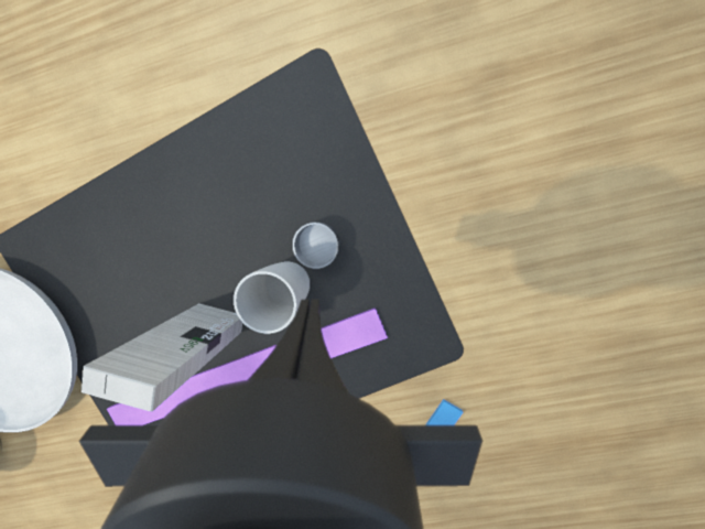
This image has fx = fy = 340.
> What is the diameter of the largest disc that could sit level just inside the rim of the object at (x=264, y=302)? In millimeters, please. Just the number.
42
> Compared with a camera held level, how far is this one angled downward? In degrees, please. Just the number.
78
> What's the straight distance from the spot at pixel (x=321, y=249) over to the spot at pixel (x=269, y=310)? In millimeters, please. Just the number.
65
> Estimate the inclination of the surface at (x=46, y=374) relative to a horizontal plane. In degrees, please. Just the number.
0
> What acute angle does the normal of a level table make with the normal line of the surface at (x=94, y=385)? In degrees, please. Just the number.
0
